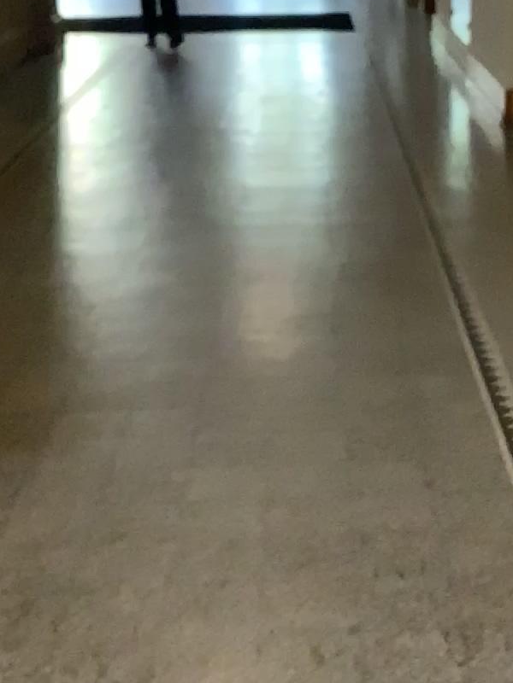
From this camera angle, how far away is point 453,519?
319cm

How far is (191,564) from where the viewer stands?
9.99ft

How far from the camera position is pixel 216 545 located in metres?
3.12

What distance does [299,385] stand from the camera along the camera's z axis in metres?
4.03

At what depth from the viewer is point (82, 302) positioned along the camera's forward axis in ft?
15.9

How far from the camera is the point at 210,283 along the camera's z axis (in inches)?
197

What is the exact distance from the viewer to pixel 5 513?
3.32 meters
